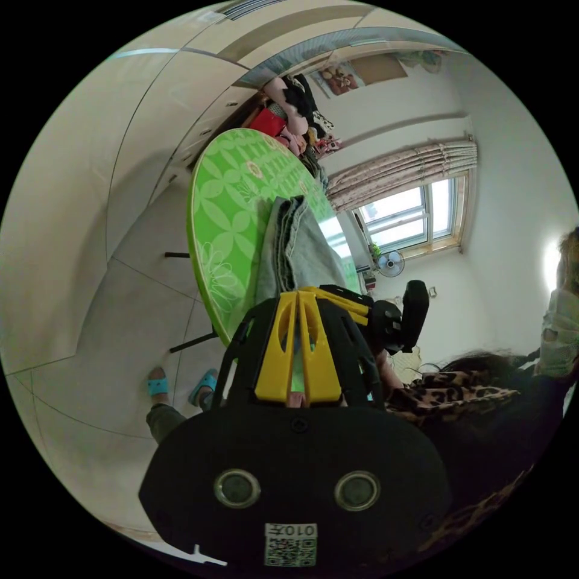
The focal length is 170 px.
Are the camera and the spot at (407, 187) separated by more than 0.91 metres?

yes

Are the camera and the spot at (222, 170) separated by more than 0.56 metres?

no

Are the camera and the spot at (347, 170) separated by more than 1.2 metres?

yes

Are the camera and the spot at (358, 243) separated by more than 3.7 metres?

no

